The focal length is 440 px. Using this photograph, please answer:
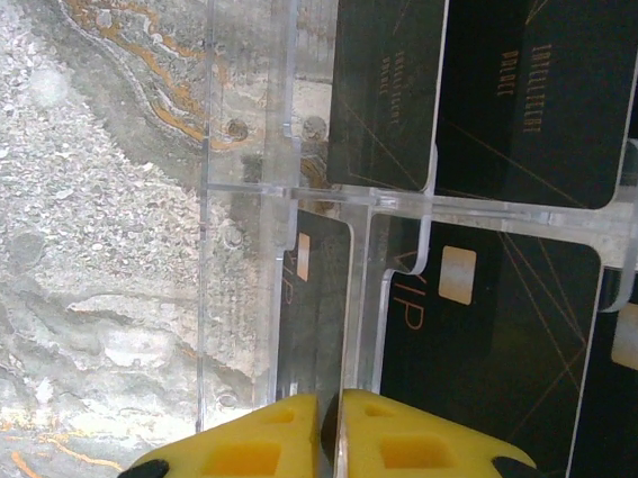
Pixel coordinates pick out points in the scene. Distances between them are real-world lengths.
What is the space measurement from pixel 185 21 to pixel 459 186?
0.353 feet

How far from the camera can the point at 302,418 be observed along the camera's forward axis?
0.077m

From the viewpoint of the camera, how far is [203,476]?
0.200 feet

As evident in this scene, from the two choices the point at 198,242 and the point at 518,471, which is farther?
the point at 198,242

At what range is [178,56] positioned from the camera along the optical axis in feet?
0.476

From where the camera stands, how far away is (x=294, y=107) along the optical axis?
150 millimetres

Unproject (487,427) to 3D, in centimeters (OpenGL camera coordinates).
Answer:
(3.4, -3.8, -8.7)

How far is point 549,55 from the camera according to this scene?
74 millimetres

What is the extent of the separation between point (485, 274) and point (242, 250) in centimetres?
9.1

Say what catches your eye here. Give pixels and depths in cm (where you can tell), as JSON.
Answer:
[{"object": "black credit cards", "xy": [528, 98], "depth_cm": 7.8}, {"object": "clear acrylic rack", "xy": [246, 188]}]

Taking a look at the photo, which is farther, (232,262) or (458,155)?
(232,262)

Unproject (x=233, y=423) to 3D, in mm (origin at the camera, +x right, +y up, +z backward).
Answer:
(-15, -32, -77)

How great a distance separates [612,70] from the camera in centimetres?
6.6

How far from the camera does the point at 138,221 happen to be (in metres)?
0.152

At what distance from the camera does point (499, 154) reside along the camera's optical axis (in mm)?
84

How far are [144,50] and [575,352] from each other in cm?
14.7

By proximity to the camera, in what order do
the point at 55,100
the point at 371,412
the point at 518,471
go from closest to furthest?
1. the point at 518,471
2. the point at 371,412
3. the point at 55,100

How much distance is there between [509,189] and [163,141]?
11.3cm
